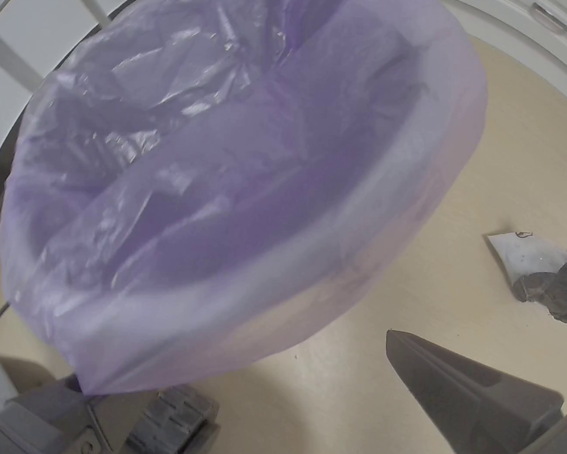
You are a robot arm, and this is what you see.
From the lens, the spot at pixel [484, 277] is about 239 millimeters away.
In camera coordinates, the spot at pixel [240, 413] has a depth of 241 millimeters.
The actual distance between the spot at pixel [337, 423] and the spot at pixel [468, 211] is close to 331 millimeters.
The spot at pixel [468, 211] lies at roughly 266 millimeters from the camera.
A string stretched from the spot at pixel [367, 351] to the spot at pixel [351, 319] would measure 44 millimeters.
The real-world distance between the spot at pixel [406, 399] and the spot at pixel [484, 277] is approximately 189 millimeters.
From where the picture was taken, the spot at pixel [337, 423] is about 222 millimeters away.
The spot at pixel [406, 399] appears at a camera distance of 217 millimeters.
